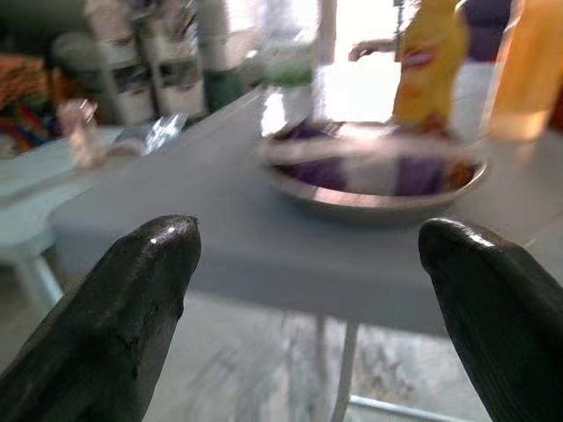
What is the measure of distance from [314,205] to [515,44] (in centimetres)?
28.4

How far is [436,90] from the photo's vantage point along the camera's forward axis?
0.34 m

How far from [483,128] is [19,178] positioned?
3.848 ft

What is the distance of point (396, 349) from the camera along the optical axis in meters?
0.97

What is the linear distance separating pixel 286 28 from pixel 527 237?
0.870 ft

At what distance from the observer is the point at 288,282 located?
201 mm

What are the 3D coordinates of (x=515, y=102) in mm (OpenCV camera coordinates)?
(237, -105, 358)

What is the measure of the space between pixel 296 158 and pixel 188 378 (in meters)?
0.87

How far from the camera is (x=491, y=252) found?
0.241ft

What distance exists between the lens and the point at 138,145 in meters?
1.10

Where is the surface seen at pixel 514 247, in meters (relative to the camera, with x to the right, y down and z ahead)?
(0.049, 0.009, 0.075)

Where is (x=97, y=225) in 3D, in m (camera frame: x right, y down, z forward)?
(-0.126, 0.013, 0.243)

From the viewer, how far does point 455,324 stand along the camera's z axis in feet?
0.27

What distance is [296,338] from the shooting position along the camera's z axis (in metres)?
1.02

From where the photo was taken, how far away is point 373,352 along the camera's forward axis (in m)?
0.97

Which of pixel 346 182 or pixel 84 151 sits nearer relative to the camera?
pixel 346 182

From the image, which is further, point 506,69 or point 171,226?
point 506,69

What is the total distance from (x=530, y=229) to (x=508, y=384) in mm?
199

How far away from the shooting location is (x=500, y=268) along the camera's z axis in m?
0.07

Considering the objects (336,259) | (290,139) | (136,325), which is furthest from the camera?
(290,139)

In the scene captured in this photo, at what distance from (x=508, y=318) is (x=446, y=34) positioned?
323 millimetres

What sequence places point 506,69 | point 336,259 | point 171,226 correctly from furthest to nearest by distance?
point 506,69 > point 336,259 > point 171,226
